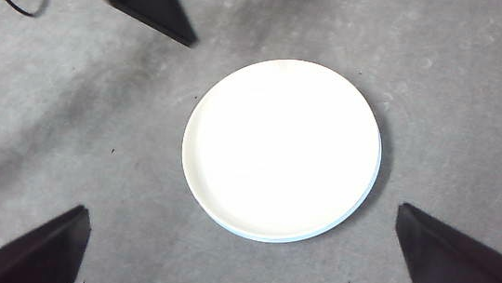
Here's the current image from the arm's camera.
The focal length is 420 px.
[request] In the real world, how wide is the white plate in cm? Roughly is fine.
[reply] about 20 cm
[request] How much distance separates the camera from the white plate in cm? Roughly is fine.
[reply] about 46 cm
